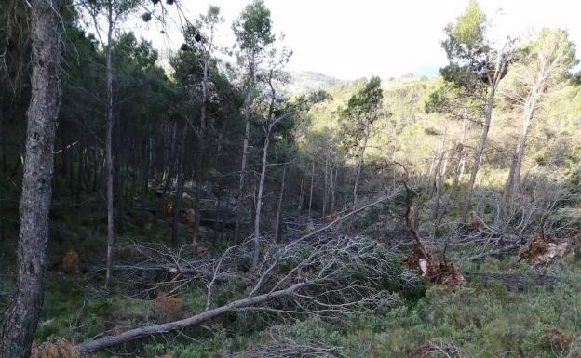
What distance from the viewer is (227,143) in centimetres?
1983

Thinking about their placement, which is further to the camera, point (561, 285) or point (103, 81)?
point (103, 81)

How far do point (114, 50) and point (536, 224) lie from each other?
1509 centimetres

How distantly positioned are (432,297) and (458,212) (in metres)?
16.0

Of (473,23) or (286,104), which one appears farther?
(473,23)

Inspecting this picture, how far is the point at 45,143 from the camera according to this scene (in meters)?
3.66

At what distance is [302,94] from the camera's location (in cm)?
1280

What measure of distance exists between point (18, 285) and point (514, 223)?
14477 mm

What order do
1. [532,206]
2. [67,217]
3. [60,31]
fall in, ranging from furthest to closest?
[67,217] → [532,206] → [60,31]

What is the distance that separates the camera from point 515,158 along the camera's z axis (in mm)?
18203

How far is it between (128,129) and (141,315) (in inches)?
604

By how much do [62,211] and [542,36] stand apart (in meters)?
22.9

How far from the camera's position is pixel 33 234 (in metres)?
3.71

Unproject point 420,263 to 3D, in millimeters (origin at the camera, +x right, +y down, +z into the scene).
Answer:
(2866, 1869, 8992)

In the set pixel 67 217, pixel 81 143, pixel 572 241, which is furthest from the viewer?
pixel 81 143

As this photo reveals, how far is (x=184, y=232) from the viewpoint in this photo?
22062 mm

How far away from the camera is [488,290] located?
720 cm

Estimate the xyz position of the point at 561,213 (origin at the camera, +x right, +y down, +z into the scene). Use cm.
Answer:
(815, 103, 1224)

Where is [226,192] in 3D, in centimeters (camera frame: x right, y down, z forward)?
(-415, 85, 2650)

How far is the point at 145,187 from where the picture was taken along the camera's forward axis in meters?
27.6

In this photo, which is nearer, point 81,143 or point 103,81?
point 103,81

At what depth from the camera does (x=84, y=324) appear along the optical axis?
7371 millimetres

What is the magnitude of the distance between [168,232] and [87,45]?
10743mm
